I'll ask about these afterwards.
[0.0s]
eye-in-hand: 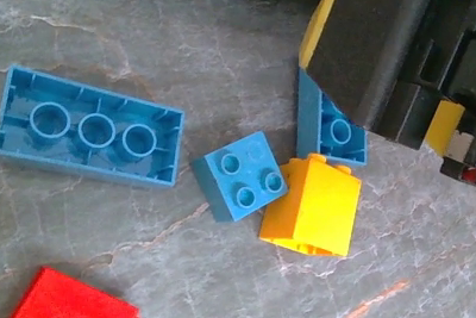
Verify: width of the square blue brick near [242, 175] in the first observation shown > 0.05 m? no
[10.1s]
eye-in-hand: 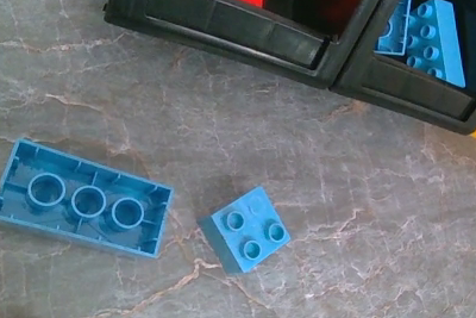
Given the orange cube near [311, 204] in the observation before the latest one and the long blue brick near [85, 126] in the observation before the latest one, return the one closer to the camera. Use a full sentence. Of the orange cube near [311, 204] in the observation before the latest one and the long blue brick near [85, 126] in the observation before the latest one, the shallower in depth is the long blue brick.
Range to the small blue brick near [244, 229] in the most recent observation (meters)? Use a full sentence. Measured from the camera, the small blue brick near [244, 229] in the most recent observation is 0.226 m away.
